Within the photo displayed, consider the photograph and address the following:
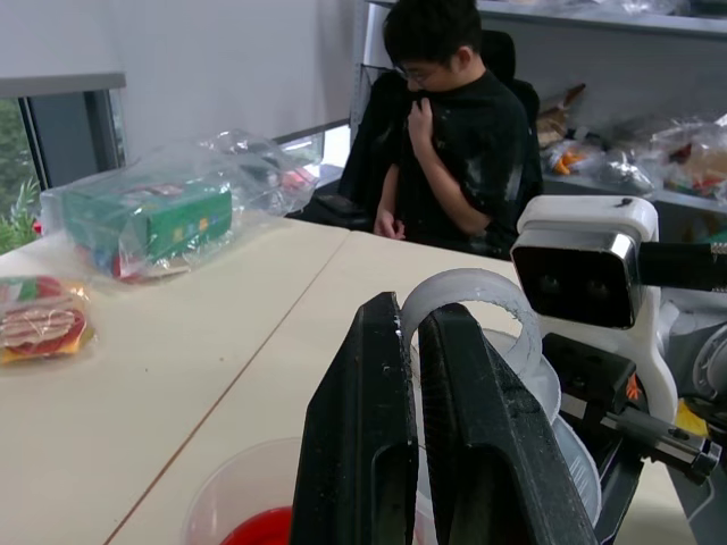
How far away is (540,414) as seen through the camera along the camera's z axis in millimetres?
66

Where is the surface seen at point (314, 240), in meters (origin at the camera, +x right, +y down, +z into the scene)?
(-0.076, -0.055, 0.696)

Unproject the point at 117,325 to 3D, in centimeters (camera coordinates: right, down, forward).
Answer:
(-25.2, 5.1, 45.8)

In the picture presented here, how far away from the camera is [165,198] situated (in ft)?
1.823

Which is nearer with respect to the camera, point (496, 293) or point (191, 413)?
point (496, 293)

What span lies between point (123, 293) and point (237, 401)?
222 millimetres

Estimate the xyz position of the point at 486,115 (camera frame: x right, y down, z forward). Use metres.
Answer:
(0.291, -0.379, 1.052)

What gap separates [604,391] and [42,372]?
433 millimetres

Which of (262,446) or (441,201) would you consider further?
(441,201)

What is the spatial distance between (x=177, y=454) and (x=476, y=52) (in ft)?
3.424

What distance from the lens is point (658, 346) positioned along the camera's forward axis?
0.177m

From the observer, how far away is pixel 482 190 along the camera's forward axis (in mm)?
1056

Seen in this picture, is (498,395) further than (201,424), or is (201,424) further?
(201,424)

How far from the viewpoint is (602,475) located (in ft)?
0.513

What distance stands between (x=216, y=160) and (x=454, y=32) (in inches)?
25.16

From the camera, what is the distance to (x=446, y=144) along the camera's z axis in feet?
3.499

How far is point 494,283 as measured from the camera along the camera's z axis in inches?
3.59

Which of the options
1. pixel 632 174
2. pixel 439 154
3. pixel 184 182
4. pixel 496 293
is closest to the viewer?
pixel 496 293

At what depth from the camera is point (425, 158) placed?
1.084 m

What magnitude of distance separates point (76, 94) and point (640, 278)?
3.376 feet

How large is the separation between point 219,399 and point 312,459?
0.353 metres

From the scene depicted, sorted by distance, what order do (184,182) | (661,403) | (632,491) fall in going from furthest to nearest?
(184,182) > (661,403) > (632,491)

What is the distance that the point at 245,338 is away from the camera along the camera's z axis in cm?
46.4
